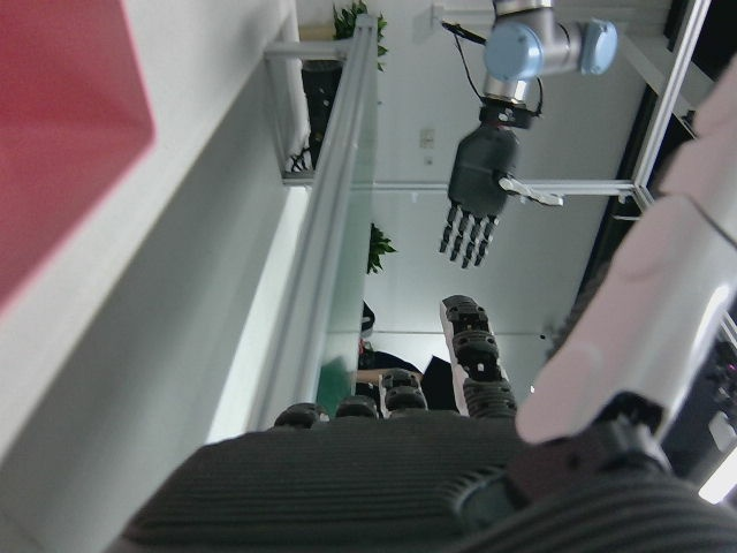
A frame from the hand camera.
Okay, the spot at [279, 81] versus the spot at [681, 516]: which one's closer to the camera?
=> spot at [681, 516]
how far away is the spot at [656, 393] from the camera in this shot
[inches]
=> 2.9
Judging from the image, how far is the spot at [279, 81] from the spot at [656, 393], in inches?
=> 42.3
